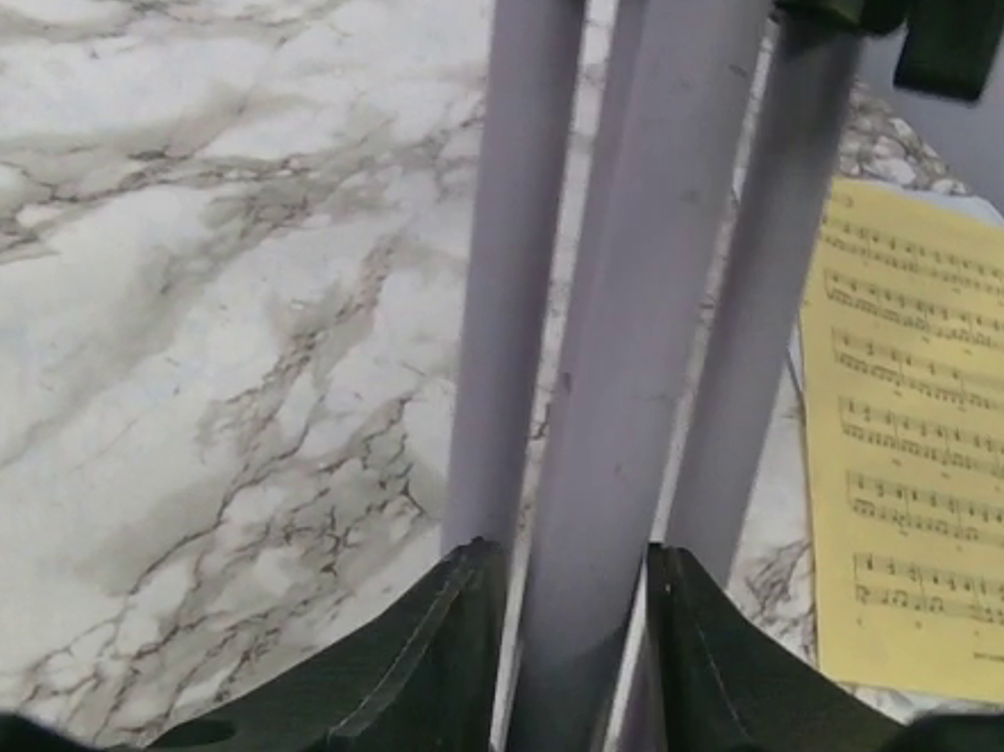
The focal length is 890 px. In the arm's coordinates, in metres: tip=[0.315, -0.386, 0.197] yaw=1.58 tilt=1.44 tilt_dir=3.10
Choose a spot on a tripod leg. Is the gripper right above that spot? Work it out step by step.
Tripod leg: pixel (707, 3)
Going straight down, the gripper lands at: (571, 569)
Error right in the image: about -0.010 m, after correcting for the viewing angle (in raw pixels, the point is right of the landing spot)
Error up in the image: about 0.036 m
Image right, in the arm's axes = (cos(yaw), sin(yaw)) = (cos(1.58), sin(1.58)) = (-0.009, 1.000)
Image up, in the arm's axes = (-sin(yaw), cos(yaw)) = (-1.000, -0.009)
Move = error right * image right + error up * image up = -0.010 * (-0.009, 1.000) + 0.036 * (-1.000, -0.009) = (-0.036, -0.010) m
Target = tip + move = (0.315, -0.386) + (-0.036, -0.010) = (0.279, -0.396) m
Length of the move = sqrt((-0.036)^2 + (-0.010)^2) = 0.037 m
Lined up (within 0.02 m)? 0.037 >= 0.02, so no
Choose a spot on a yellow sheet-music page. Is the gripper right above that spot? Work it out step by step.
Yellow sheet-music page: pixel (1000, 569)
Going straight down, the gripper lands at: (571, 569)
Error right in the image: about 0.264 m
Error up in the image: about 0.114 m
Image right, in the arm's axes = (cos(yaw), sin(yaw)) = (cos(1.58), sin(1.58)) = (-0.009, 1.000)
Image up, in the arm's axes = (-sin(yaw), cos(yaw)) = (-1.000, -0.009)
Move = error right * image right + error up * image up = 0.264 * (-0.009, 1.000) + 0.114 * (-1.000, -0.009) = (-0.116, 0.263) m
Target = tip + move = (0.315, -0.386) + (-0.116, 0.263) = (0.199, -0.123) m
Length of the move = sqrt((-0.116)^2 + 0.263^2) = 0.287 m
Lined up (within 0.02 m)? 0.287 >= 0.02, so no
